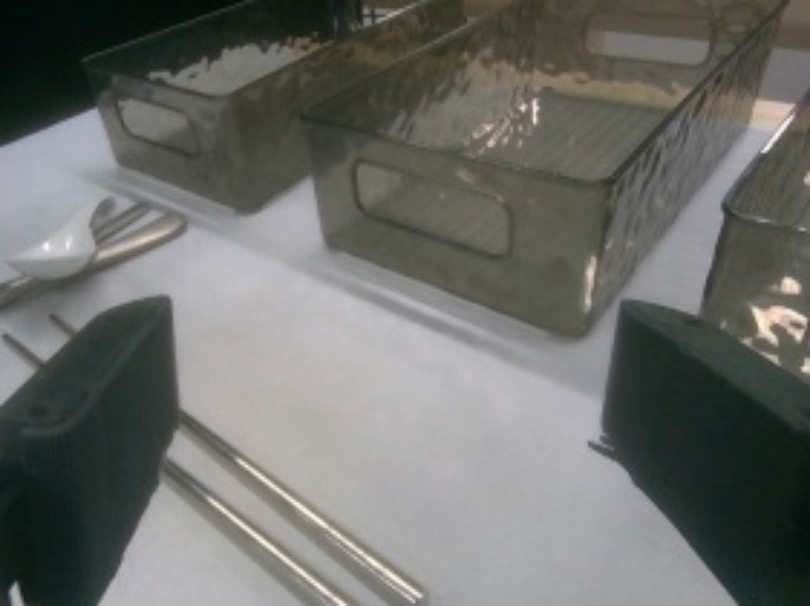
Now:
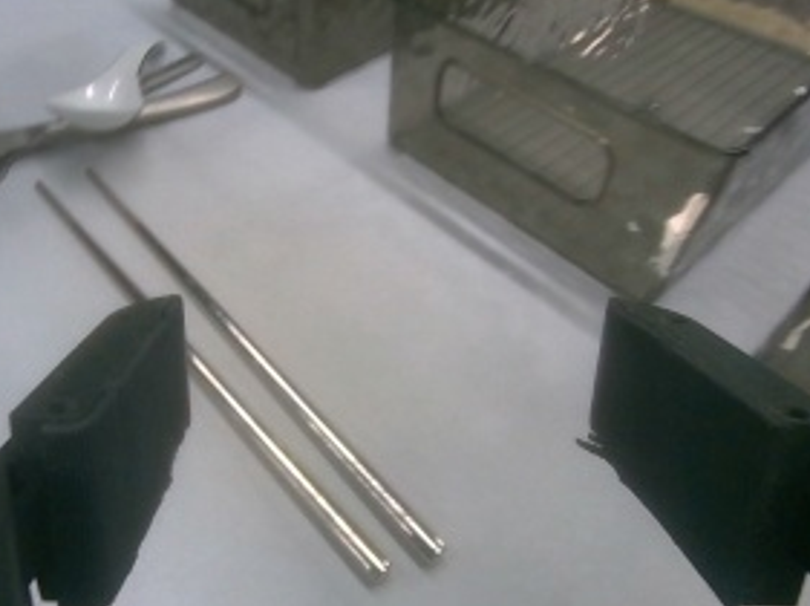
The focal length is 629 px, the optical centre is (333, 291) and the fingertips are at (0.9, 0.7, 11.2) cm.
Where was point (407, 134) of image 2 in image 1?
[340, 234]
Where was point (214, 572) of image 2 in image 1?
out of view
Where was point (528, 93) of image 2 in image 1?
[431, 173]
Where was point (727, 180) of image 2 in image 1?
[611, 209]
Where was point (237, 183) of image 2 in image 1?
[191, 302]
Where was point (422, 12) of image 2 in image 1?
[328, 126]
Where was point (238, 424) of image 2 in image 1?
[213, 515]
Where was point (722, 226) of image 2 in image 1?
[628, 256]
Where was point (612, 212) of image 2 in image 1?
[525, 260]
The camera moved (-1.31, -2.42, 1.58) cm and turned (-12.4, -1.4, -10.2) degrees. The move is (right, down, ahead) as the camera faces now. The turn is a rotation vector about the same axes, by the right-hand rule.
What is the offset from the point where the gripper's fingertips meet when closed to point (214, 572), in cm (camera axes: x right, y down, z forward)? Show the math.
Match in image 1: out of view, so can't triangulate
Depth ≈ 18.7 cm
Right of the camera = (x - centre x) · depth / focal length = (214 - 333) · 18.7 / 629 = -3.5 cm
Down from the camera = (y - centre y) · depth / focal length = (572 - 291) · 18.7 / 629 = 8.4 cm
Offset = (right, down, depth) - fingertips = (-3.5, 8.4, 18.7) - (0.9, 0.7, 11.2) = (-4.4, 7.7, 7.5) cm
Is that point where the fingertips would close? no
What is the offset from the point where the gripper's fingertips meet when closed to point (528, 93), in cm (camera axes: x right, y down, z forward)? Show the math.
Match in image 1: (431, 173)
Lens distortion: small
Corrected for the turn = (431, 173) rotated by (12.4, 1.4, 10.2) degrees = (487, 46)
Disparity in y = 46 - 93 = -47 px
Pixels from centre = 46 - 291 = -245 px
Depth = (focal length · move down - pixels from centre · move ahead) / disparity = (629 · (-2.42) - (-245) · 1.58) / (-47) = (-1522.18 - (-387.1)) / (-47) = -1135.08 / (-47) = 24.2 cm
Right of the camera = (x - centre x) · depth / focal length = (528 - 333) · 24.2 / 629 = 7.5 cm
Down from the camera = (y - centre y) · depth / focal length = (93 - 291) · 24.2 / 629 = -7.6 cm
Offset = (right, down, depth) - fingertips = (7.5, -7.6, 24.2) - (0.9, 0.7, 11.2) = (6.6, -8.3, 13.0) cm
Is that point where the fingertips would close? no
